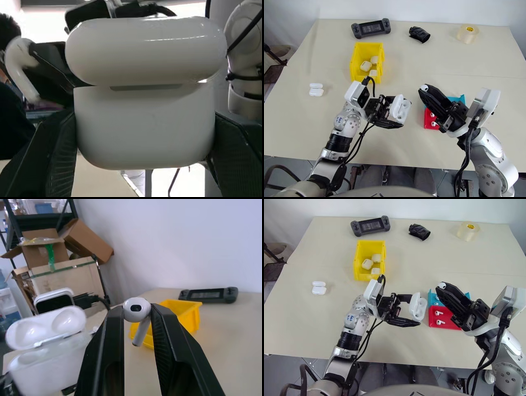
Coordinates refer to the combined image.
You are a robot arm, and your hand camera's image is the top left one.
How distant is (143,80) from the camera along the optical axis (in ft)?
0.254

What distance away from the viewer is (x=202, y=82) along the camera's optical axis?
0.084m

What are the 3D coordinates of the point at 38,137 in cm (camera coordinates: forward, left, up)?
(7.0, 2.6, -1.1)

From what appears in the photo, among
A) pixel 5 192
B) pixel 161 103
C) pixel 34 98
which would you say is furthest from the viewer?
pixel 34 98

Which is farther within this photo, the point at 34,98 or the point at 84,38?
the point at 34,98

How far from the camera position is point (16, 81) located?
17.5 centimetres

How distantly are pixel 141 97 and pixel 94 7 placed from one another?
13.2 centimetres

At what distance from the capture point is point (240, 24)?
26.6cm

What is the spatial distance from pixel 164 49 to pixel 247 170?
0.041 meters

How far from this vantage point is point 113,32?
72 millimetres

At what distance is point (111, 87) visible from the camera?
0.277 feet

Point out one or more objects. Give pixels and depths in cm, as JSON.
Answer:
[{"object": "case", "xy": [146, 100], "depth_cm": 8.4}]

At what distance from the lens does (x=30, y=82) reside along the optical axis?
0.168 metres

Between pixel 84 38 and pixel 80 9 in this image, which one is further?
pixel 80 9

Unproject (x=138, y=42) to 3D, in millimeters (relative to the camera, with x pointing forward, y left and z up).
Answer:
(71, -2, 16)

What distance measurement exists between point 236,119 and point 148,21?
43 millimetres

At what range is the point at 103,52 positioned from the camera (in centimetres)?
7.2

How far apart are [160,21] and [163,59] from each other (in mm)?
12
